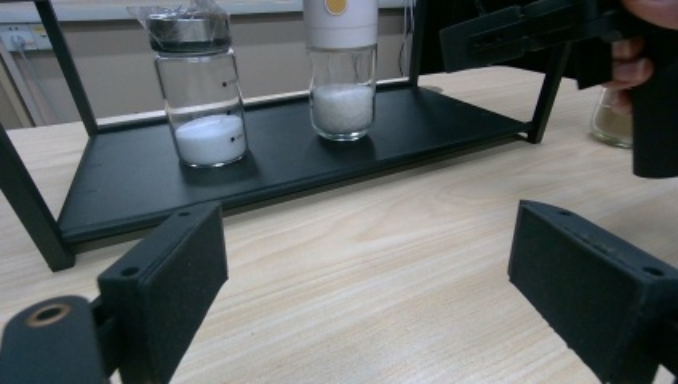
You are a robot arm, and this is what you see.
Input: Please report the distance between the lens and point (x=304, y=61).
Output: Roughly 164.6 cm from the viewpoint.
Input: From where the camera stands, is point (x=146, y=183) or point (x=333, y=146) closer?
Output: Point (x=146, y=183) is closer to the camera.
Input: which one is more distant point (x=293, y=63) or point (x=483, y=77)
Output: Farther: point (x=293, y=63)
Input: Point (x=357, y=266) — depth?
Output: I'd estimate 18.9 cm.
Input: From this vantage point, how far off is point (x=675, y=207)?
Output: It's roughly 23.4 cm from the lens.
Input: If I drew a straight line from point (x=675, y=207) to point (x=483, y=77), how long would it be?
Output: Roughly 40.3 cm.
